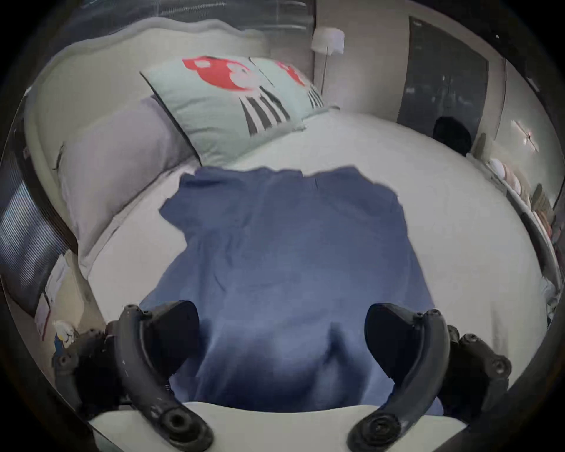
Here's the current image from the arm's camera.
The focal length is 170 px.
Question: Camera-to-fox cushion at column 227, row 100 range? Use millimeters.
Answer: The camera sees the fox cushion at column 227, row 100 at a depth of 296 mm.

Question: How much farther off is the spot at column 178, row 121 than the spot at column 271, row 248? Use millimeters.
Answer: The range offset of the spot at column 178, row 121 beyond the spot at column 271, row 248 is 77 mm.

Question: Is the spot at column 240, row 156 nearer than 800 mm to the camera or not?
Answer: yes

